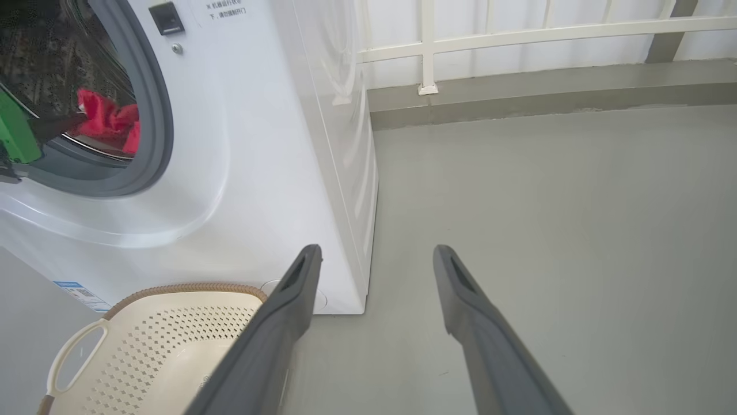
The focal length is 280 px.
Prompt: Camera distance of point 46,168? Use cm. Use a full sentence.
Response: The depth of point 46,168 is 35.3 centimetres.

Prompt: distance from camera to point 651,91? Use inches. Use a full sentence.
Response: The depth of point 651,91 is 34.1 inches.

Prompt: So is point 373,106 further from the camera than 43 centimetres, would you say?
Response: Yes

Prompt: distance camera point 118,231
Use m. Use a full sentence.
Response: Measured from the camera, point 118,231 is 0.407 metres away.

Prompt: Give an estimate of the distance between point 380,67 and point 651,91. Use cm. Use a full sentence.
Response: Measured in 3D, the distance from point 380,67 to point 651,91 is 90.8 centimetres.

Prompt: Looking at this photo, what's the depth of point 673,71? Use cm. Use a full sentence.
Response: The camera is separated from point 673,71 by 92.8 centimetres.

